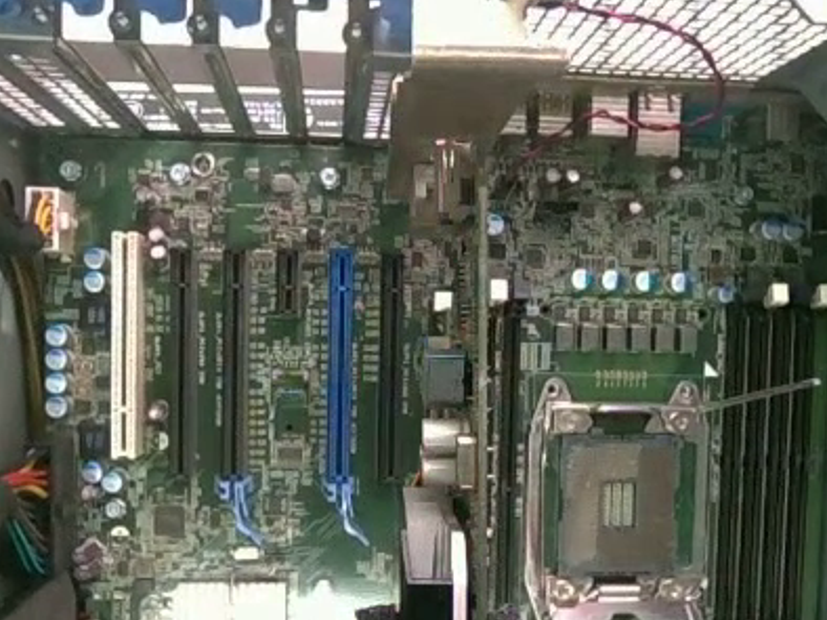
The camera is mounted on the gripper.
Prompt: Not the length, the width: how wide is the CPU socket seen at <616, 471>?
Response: About 7.7 cm, judging by the image.

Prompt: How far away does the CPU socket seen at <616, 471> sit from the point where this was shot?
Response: 34.1 cm, roughly.

